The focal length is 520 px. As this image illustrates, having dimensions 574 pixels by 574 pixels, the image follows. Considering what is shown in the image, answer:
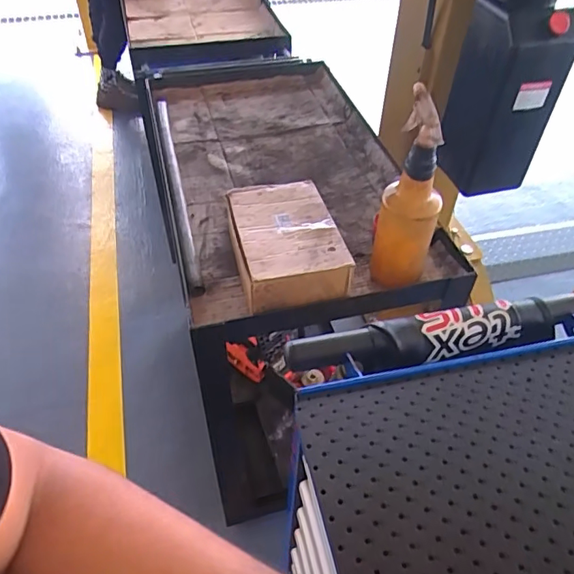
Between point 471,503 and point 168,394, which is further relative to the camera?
point 168,394

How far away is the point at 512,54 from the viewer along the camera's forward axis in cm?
103.7

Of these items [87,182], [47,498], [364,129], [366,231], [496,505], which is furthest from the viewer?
[87,182]

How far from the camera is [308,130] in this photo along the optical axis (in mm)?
1197

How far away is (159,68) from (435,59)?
0.702 m

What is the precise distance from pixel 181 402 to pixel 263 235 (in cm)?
140.5

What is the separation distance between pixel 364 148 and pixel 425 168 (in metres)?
0.458

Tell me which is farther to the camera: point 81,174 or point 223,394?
point 81,174

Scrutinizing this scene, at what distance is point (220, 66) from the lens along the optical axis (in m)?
1.353

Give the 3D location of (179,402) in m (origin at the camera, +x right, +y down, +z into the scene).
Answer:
(-0.429, 0.458, 2.064)

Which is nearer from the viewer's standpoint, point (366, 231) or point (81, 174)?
point (366, 231)

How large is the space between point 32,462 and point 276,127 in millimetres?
993

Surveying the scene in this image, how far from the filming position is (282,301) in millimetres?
781

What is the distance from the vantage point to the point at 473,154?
122.4cm

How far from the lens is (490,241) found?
84.68 inches

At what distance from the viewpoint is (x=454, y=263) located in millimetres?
887

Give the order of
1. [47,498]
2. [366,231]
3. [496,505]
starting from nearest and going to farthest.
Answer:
1. [47,498]
2. [496,505]
3. [366,231]

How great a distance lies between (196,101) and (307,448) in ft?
3.274

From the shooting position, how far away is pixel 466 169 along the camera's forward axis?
1254 millimetres

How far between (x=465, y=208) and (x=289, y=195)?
1677 millimetres

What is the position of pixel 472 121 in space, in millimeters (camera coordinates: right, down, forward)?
(427, -380, 1193)

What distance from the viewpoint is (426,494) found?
0.439 meters

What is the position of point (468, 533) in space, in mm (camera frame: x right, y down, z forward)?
(147, 199, 420)
